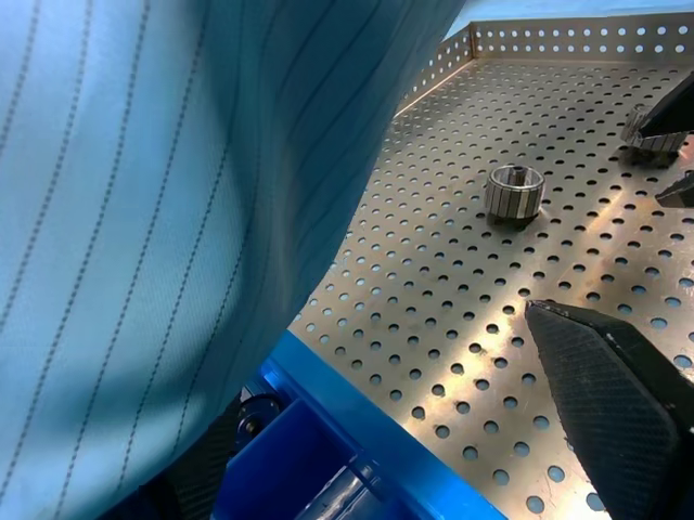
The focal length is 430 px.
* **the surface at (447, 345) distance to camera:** 9.9 in
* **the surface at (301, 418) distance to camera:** 7.3 in
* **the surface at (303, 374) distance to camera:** 6.9 in
